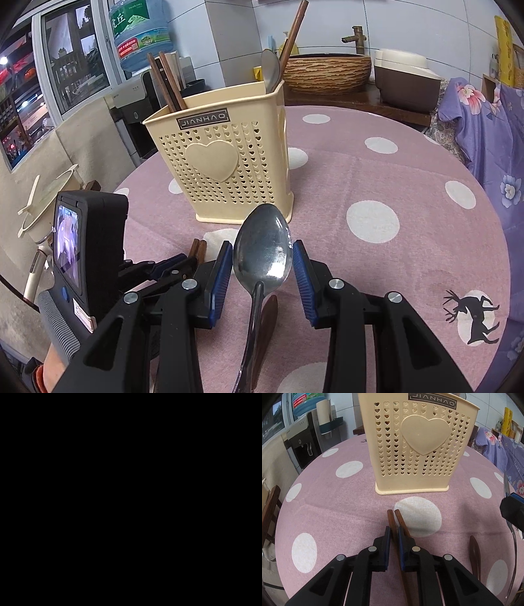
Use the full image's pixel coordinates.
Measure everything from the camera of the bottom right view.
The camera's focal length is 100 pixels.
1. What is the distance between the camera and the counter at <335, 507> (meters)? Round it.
0.15 m
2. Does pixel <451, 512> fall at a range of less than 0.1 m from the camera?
No
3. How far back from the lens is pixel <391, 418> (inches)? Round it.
3 in
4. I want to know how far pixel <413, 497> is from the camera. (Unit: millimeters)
163 mm
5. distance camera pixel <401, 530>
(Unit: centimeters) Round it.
11 cm
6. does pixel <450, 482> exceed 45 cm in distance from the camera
No
